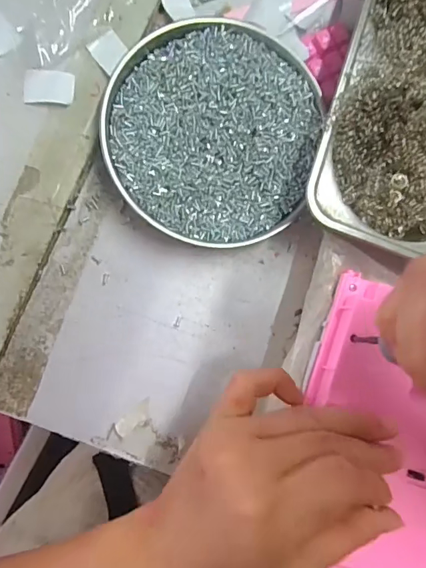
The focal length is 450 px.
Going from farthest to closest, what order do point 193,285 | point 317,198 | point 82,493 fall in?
point 82,493 → point 193,285 → point 317,198

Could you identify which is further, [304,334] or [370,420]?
[304,334]

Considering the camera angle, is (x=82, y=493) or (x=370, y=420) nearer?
(x=370, y=420)

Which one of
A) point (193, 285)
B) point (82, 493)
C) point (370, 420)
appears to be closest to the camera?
point (370, 420)

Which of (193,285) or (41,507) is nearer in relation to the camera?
(193,285)

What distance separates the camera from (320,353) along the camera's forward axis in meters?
0.26

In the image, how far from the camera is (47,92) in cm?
27.1

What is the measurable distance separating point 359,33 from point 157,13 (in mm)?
126

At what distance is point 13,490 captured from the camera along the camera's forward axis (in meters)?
0.50

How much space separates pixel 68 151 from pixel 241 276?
0.13 meters

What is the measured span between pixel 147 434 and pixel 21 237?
14.2 centimetres

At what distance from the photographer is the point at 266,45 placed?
0.28 meters

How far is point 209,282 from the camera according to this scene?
0.950ft

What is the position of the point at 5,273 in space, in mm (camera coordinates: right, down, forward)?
(-122, -6, 265)

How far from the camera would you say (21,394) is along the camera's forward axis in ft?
0.89

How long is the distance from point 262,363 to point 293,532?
0.12 meters

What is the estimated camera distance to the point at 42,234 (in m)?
0.27

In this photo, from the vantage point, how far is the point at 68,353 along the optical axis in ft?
0.90

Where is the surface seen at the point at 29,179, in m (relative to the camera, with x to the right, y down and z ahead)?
(-0.110, -0.062, 0.269)

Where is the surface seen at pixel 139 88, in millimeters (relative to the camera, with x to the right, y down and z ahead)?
(-44, -118, 272)

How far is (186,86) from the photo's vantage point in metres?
0.28

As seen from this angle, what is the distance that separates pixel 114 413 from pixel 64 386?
35 mm

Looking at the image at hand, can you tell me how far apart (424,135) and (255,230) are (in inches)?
4.45
